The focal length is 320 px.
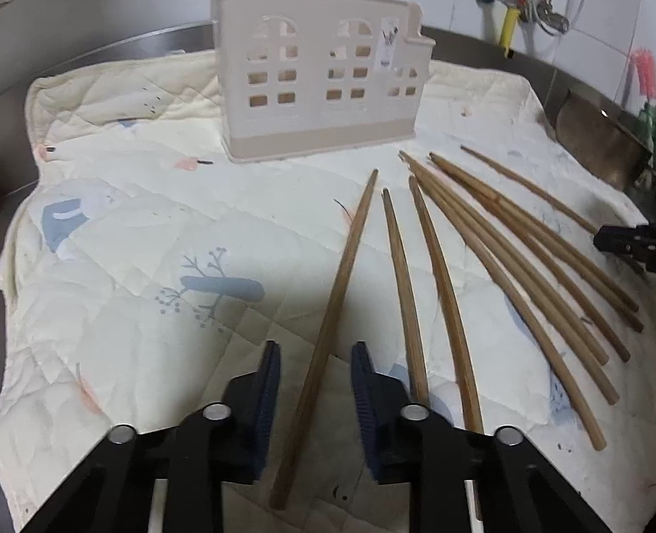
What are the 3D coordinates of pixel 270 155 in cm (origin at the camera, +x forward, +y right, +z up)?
(25.5, -4.7, 9.3)

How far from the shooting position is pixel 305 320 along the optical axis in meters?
0.158

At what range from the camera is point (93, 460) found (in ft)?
0.161

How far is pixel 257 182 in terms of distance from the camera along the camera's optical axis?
23.2cm

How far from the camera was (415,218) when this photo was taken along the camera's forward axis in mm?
220

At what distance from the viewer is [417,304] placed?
171mm

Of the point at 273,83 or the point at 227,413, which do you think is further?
the point at 273,83

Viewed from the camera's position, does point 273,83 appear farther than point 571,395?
Yes

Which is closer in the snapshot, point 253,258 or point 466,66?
point 253,258

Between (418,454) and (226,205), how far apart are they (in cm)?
19.4

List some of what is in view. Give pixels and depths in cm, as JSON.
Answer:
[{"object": "quilted cream mat", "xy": [115, 257], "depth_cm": 17.2}, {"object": "beige house-shaped utensil holder", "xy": [320, 90], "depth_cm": 22.7}]

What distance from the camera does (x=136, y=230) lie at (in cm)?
18.7

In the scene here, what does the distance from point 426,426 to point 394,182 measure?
0.687 feet

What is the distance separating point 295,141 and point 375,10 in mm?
130

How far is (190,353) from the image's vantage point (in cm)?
13.9

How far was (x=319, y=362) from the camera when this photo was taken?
14.4 cm

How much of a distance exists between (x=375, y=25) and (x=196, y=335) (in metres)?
0.248

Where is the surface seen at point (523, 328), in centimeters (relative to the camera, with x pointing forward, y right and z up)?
(16.3, 11.7, -3.6)
